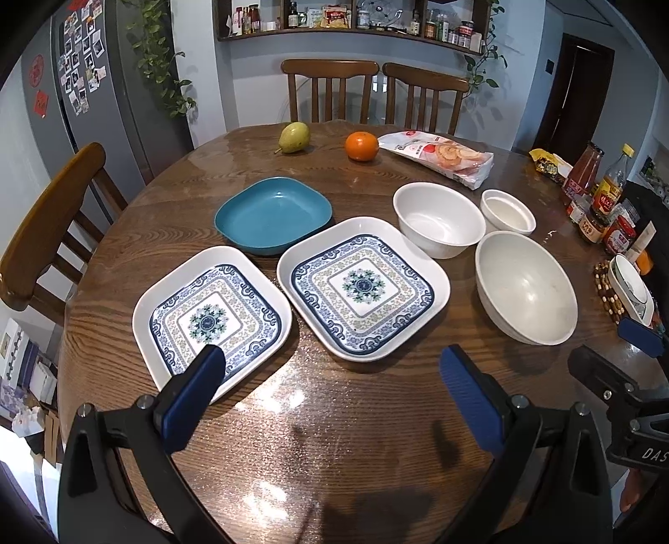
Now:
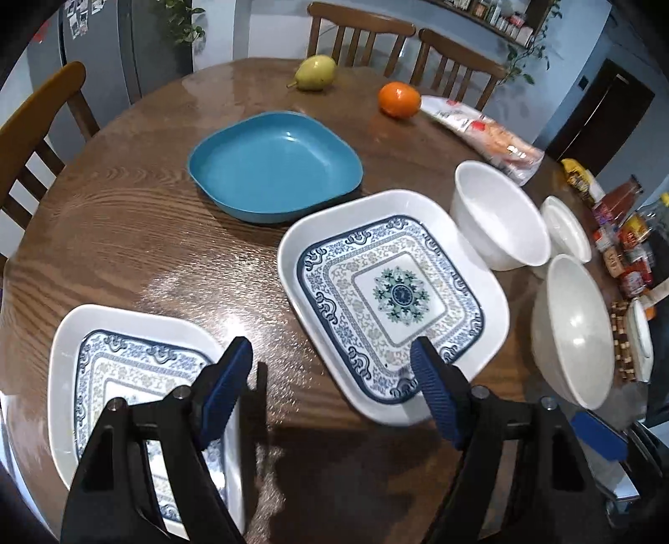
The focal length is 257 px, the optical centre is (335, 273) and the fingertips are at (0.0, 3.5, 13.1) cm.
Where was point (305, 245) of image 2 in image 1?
[295, 264]
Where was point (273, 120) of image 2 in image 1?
[267, 185]
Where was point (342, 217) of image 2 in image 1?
[317, 243]
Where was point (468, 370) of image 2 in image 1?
[416, 328]
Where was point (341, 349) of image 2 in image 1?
[323, 322]
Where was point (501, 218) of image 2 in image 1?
[440, 218]
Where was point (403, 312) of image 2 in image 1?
[365, 296]
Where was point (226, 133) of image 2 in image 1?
[236, 199]
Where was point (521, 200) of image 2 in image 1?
[458, 200]
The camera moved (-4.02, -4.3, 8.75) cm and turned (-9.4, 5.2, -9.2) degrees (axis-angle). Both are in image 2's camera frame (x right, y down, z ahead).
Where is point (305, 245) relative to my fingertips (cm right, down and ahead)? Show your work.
Match in image 1: (295, 264)
Lens distortion: small
Without the rotation = (295, 264) rotated by (9.4, -5.2, 9.2) degrees = (275, 212)
Disparity in y = 212 − 245 = -33 px
Pixels from centre = 212 − 273 = -61 px
Depth = (focal length × move down − pixels from centre × move ahead) ÷ disparity = (257 × (-4.3) − (-61) × 8.75) ÷ (-33) = (-1105.1 − (-533.75)) ÷ (-33) = -571.35 ÷ (-33) = 17.3 cm
Right of the camera = (x − centre x) × depth ÷ focal length = (305 − 335) × 17.3 ÷ 257 = -2.0 cm
Down from the camera = (y − centre y) × depth ÷ focal length = (245 − 273) × 17.3 ÷ 257 = -1.9 cm
From the fingertips = (right, down, depth) − fingertips = (-2.0, -1.9, 17.3) − (0.0, 3.5, 13.1) = (-2.0, -5.4, 4.2) cm
Between the fingers? no
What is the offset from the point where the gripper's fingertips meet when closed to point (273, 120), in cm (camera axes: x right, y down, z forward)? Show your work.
Match in image 1: (267, 185)
Lens distortion: too large to triangulate
Depth ≈ 21.0 cm
Right of the camera ≈ -6.0 cm
Down from the camera ≈ -14.8 cm
From the fingertips = (right, down, depth) − fingertips = (-6.0, -14.8, 21.0) − (0.0, 3.5, 13.1) = (-6.0, -18.3, 7.9) cm
Between the fingers? no
